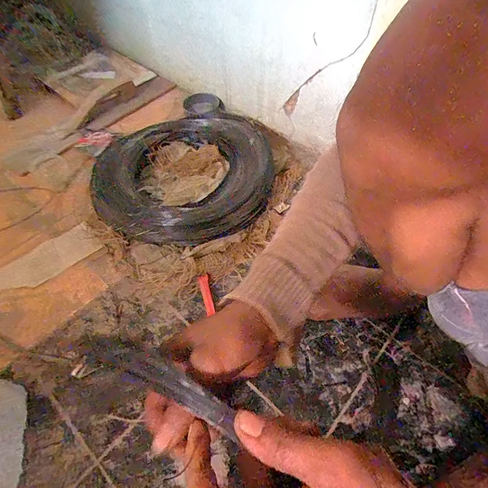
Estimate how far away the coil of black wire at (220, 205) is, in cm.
64.5
